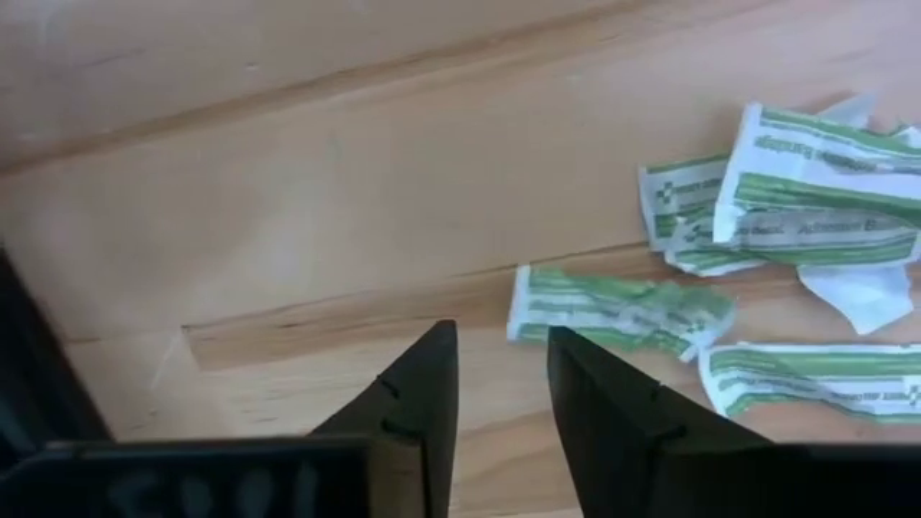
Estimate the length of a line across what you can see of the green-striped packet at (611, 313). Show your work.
Real size ~ 5.7 cm
Endpoints: (512, 302), (728, 328)
Size in pixels = sqrt((728 - 512)**2 + (328 - 302)**2) = 218 px
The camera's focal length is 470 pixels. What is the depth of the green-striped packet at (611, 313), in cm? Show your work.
Depth = focal length * real size / size in pixels = 470 * 5.7 / 218 = 12.3 cm
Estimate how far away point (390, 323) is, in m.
0.133
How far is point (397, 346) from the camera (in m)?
0.136
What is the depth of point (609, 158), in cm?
11.1
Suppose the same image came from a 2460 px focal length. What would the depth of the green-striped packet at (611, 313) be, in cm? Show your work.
Depth = focal length * real size / size in pixels = 2460 * 5.7 / 218 = 64.3 cm
